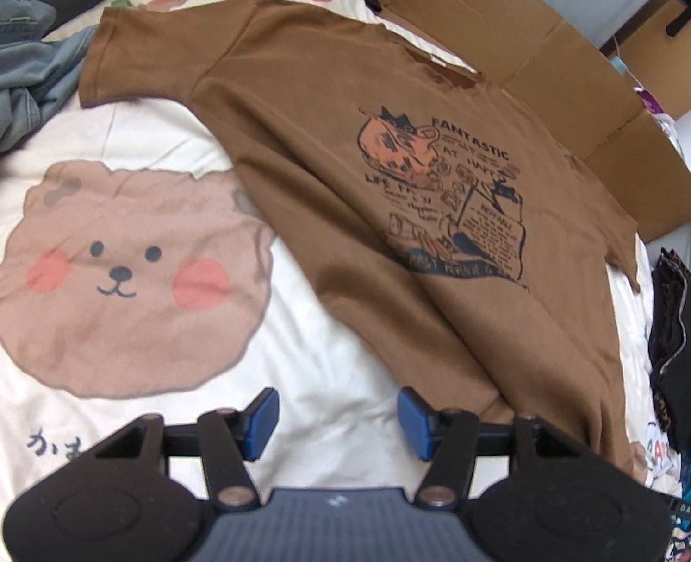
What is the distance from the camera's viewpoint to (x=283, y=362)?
19.8cm

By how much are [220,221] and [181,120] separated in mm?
103

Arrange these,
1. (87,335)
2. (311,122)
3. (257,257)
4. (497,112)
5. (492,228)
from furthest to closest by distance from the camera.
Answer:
(497,112), (492,228), (311,122), (257,257), (87,335)

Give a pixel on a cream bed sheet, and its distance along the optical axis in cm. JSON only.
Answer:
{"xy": [165, 127], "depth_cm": 22.6}

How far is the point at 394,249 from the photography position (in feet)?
0.801

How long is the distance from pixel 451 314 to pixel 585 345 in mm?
213

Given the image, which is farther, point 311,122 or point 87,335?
point 311,122

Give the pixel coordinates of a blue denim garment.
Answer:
(12,71)

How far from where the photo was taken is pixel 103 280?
0.173m

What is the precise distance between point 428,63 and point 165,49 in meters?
0.342

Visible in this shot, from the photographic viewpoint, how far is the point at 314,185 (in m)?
0.240

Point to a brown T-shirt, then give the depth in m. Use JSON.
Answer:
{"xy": [322, 141], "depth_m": 0.275}

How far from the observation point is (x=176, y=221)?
20.3 centimetres

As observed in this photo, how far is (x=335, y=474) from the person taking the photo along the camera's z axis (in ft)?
0.621

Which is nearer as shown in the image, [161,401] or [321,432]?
[161,401]

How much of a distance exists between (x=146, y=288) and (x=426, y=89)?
1.249 ft

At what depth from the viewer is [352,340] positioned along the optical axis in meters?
0.220

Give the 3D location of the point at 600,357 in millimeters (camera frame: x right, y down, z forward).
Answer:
(306, 81, 320)

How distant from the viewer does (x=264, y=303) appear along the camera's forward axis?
207mm

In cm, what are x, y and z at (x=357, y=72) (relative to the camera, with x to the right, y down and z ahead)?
(1.4, -23.7, 33.8)
